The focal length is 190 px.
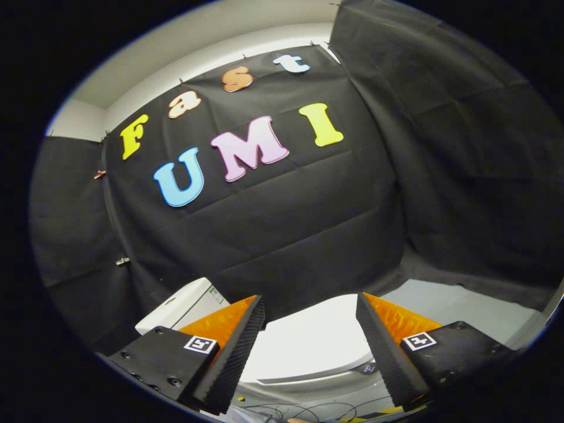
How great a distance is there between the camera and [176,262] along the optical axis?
0.914 meters

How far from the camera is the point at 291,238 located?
0.895m

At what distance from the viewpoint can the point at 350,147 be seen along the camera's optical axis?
2.905 ft

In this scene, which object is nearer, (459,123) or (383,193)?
(459,123)

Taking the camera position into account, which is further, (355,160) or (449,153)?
(355,160)

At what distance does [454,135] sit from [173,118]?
4.964 ft

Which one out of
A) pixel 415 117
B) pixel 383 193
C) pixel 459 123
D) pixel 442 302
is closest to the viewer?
pixel 459 123

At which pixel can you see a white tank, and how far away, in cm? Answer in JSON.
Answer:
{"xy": [183, 308], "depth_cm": 37.5}

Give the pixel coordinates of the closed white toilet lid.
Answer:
[311, 346]

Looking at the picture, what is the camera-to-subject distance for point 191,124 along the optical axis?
96.5 centimetres

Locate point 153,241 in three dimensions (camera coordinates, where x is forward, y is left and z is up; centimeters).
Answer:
(91.0, 74.2, -17.8)

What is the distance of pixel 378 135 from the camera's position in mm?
868

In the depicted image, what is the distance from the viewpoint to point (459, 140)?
1.433 feet

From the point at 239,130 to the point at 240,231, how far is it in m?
0.606

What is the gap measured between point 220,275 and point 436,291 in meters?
1.049

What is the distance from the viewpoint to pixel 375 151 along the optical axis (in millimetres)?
874

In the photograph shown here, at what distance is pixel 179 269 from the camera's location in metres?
0.919

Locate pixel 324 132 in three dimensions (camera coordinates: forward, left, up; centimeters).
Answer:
(89.6, -20.1, 46.9)

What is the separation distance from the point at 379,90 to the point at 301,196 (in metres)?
0.778
